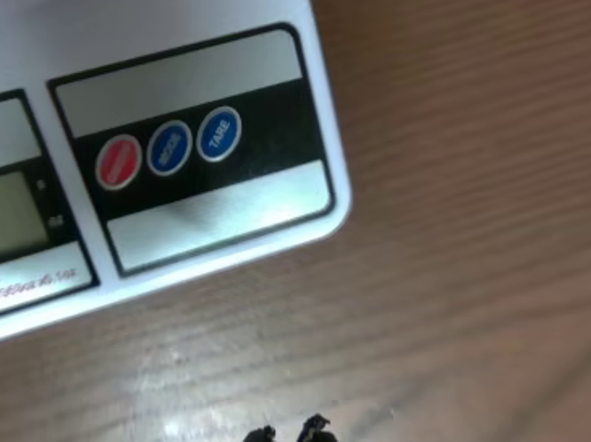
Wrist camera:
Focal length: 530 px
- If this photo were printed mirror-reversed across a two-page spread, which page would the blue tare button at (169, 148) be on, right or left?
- Right.
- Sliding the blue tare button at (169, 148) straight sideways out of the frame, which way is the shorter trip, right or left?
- Left.
